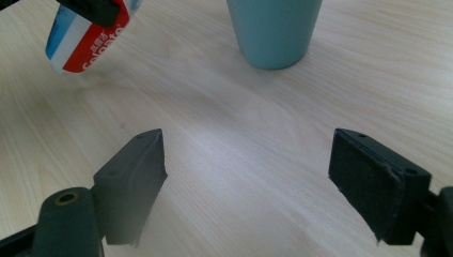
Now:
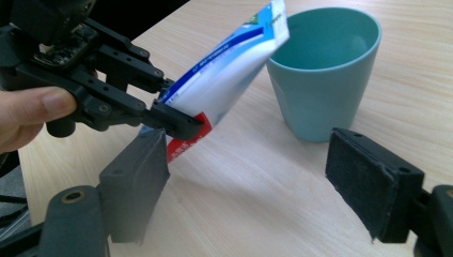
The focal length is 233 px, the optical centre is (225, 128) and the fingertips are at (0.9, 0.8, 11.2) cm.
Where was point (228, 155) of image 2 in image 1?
[178, 83]
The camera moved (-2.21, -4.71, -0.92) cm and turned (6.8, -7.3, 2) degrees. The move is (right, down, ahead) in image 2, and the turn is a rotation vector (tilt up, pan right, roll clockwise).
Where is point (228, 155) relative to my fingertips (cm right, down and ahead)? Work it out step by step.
In image 1: (178, 83)
Lens distortion: small
Corrected for the turn = (178, 83) rotated by (-6.8, 7.3, -2) degrees = (208, 113)
Shift in y = 113 - 155 = -42 px
Pixels from centre = 113 - 128 = -15 px
Depth = (focal length × move down - pixels from centre × move ahead) / shift = (233 × (-4.71) - (-15) × (-0.92)) / (-42) = (-1097.43 - 13.8) / (-42) = -1111.23 / (-42) = 26.5 cm
Right of the camera = (x - centre x) × depth / focal length = (228 - 225) × 26.5 / 233 = 0.3 cm
Down from the camera = (y - centre y) × depth / focal length = (155 - 128) × 26.5 / 233 = 3.1 cm
From the fingertips = (right, down, depth) - fingertips = (0.3, 3.1, 26.5) - (0.9, 0.8, 11.2) = (-0.6, 2.3, 15.3) cm
Between the fingers? no
